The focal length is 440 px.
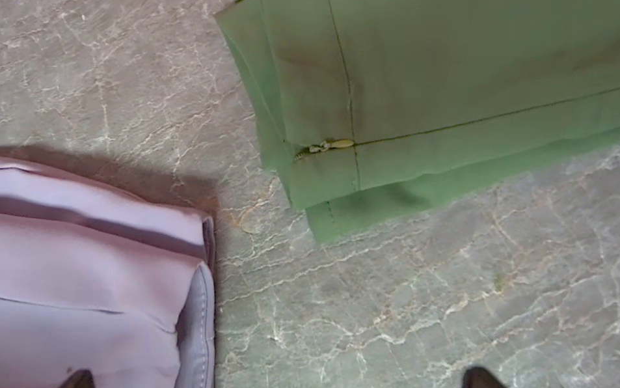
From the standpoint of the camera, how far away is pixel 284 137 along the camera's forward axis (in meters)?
0.231

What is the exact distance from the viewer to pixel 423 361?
0.783 ft

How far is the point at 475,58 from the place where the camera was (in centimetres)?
21.7

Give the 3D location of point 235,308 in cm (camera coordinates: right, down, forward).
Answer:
(-4.4, 6.0, 25.4)

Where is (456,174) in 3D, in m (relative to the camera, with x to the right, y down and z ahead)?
(0.076, -0.011, 0.239)

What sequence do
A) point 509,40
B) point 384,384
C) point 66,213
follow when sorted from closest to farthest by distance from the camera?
point 509,40 → point 384,384 → point 66,213

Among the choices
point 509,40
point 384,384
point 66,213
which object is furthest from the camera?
point 66,213

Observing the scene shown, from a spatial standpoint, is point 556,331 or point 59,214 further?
point 59,214

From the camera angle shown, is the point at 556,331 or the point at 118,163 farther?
the point at 118,163

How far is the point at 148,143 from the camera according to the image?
0.273 metres

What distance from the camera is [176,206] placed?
26.6cm

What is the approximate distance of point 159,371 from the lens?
238mm

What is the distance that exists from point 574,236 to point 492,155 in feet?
0.195

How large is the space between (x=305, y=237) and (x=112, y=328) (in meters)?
0.117

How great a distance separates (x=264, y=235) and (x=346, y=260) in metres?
0.048

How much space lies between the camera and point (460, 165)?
0.732 ft

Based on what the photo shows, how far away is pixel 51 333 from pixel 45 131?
125 millimetres

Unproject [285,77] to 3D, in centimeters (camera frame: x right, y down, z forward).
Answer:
(-1.4, -5.7, 22.4)

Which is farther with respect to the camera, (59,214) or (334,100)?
(59,214)

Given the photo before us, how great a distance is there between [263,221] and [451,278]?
4.16 inches

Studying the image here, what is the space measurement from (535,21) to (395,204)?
0.352 ft

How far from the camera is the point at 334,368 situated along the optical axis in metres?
0.244

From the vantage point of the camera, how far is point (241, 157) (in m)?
0.263
